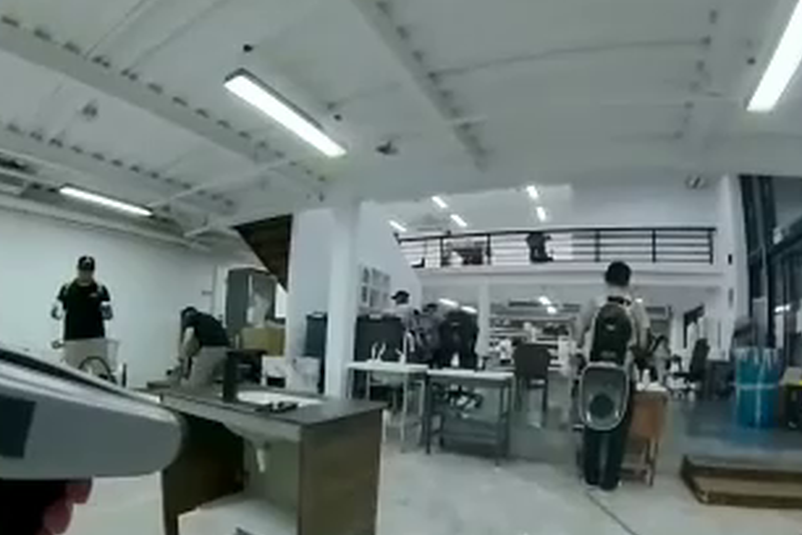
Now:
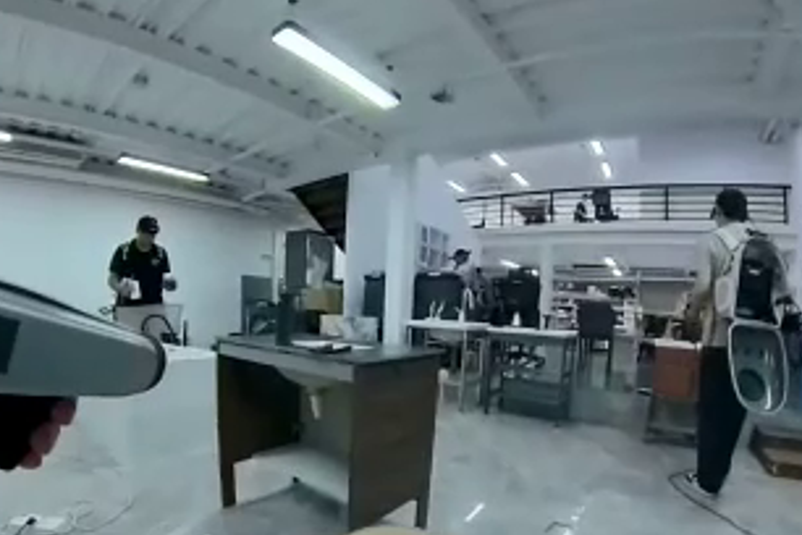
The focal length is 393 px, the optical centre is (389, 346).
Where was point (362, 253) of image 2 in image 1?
[305, 293]
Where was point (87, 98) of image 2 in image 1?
[35, 125]
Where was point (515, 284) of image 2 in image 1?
[453, 326]
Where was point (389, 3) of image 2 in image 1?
[340, 56]
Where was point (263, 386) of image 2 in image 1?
[209, 438]
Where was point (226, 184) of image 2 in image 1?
[168, 219]
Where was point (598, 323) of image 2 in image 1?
[534, 363]
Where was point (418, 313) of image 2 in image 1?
[359, 355]
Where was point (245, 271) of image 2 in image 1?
[184, 306]
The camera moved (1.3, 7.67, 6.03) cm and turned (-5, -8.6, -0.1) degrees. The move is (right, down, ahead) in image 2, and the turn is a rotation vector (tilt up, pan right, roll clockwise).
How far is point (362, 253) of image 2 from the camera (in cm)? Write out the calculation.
Same point in image 1: (305, 293)
Lens distortion: small
Corrected for the turn = (305, 293) rotated by (5, 8.6, 0.1) degrees = (365, 259)
Shift in y = 259 − 253 = 6 px, too small to triangulate
Estimated depth ≈ 494.9 cm
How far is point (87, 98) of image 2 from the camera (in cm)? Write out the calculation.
Same point in image 1: (35, 125)
Lens distortion: too large to triangulate
Estimated depth ≈ 291.0 cm
